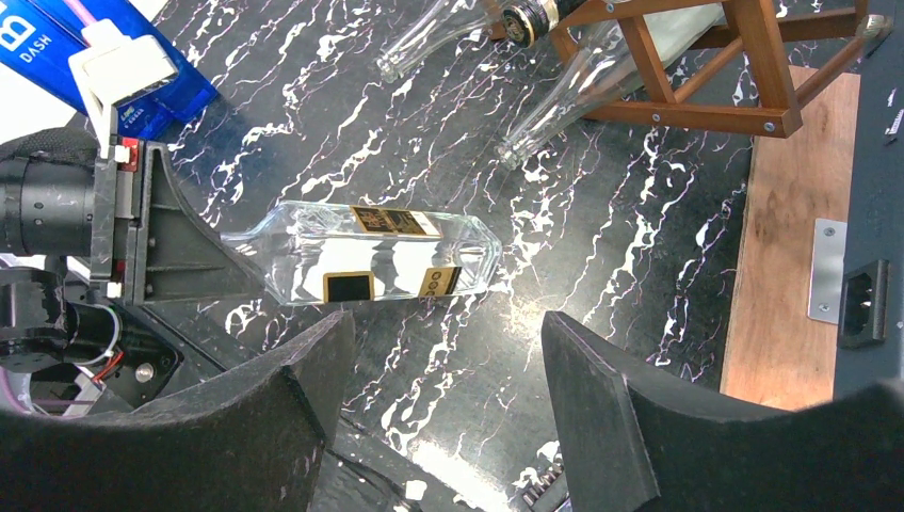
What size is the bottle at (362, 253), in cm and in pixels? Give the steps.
Physical span ≈ 22.7 cm
Endpoints: (243, 253), (500, 253)
Span in pixels = 500 - 243 = 257 px
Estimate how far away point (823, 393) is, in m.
0.403
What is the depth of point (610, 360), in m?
0.098
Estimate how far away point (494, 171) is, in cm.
51.2
